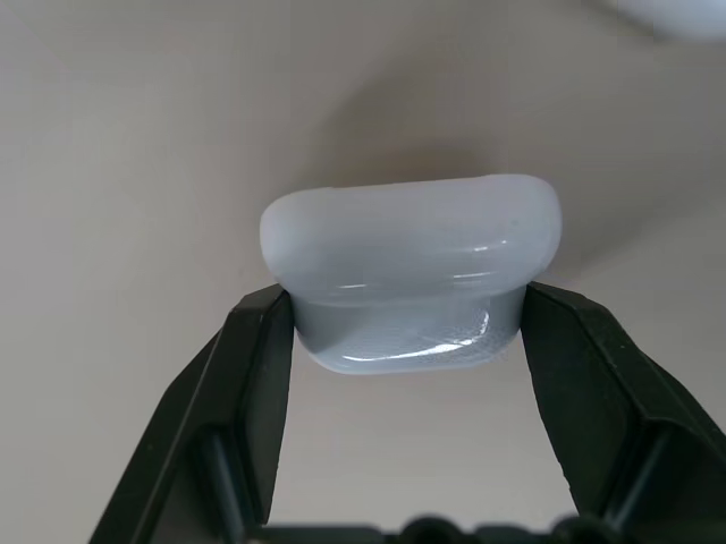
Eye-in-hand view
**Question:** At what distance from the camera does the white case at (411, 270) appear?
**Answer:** About 3.1 inches.

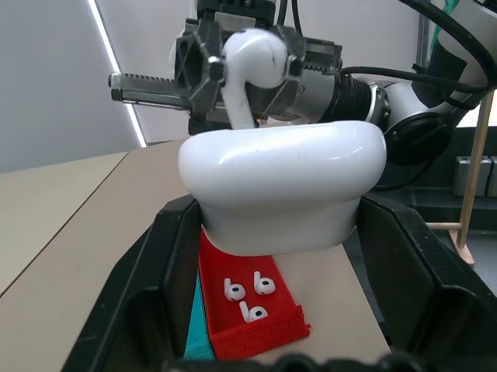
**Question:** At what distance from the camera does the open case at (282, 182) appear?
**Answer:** About 3.1 inches.

